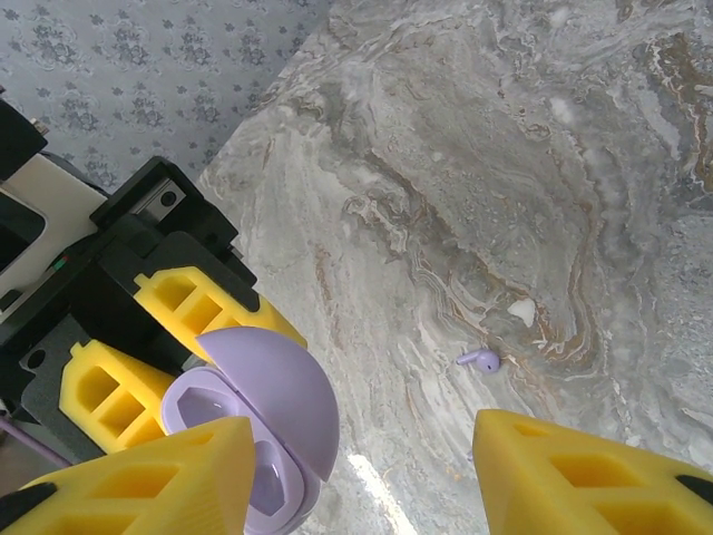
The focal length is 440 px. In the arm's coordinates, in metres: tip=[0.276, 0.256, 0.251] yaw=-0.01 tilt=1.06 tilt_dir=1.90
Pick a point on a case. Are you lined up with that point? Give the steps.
Case: pixel (262, 429)
Where the gripper would land if lowered straight down: (561, 484)
Gap right in the image: about -0.028 m
Gap up in the image: about 0.003 m
Image right, in the arm's axes = (cos(yaw), sin(yaw)) = (cos(-0.01), sin(-0.01)) = (1.000, -0.010)
Image up, in the arm's axes = (-sin(yaw), cos(yaw)) = (0.010, 1.000)
Move = gap right * image right + gap up * image up = -0.028 * (1.000, -0.010) + 0.003 * (0.010, 1.000) = (-0.028, 0.003) m
Goal = tip + move = (0.276, 0.256) + (-0.028, 0.003) = (0.248, 0.259) m
Length of the move = sqrt((-0.028)^2 + 0.003^2) = 0.028 m
Lined up (within 0.02 m)? 0.028 >= 0.02, so no
